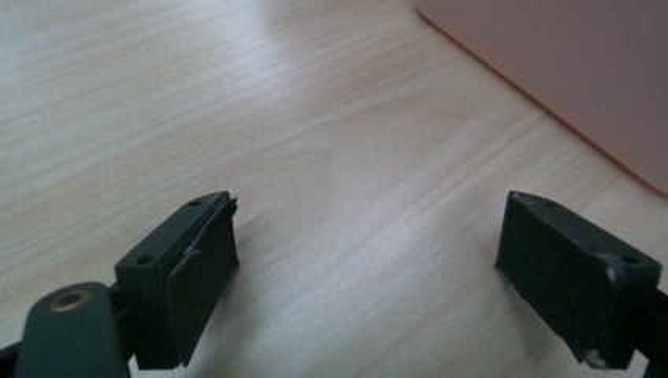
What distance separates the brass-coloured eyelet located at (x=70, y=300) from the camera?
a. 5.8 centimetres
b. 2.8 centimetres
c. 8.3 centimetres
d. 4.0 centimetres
a. 5.8 centimetres

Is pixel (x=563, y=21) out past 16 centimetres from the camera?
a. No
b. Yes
a. No

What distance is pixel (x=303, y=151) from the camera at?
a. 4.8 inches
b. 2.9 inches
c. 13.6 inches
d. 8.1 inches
a. 4.8 inches

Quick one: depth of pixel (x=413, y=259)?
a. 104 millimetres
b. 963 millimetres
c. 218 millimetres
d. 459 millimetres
a. 104 millimetres

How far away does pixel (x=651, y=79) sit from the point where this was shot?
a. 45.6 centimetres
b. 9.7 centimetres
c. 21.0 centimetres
b. 9.7 centimetres

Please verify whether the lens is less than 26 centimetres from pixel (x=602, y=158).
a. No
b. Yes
b. Yes

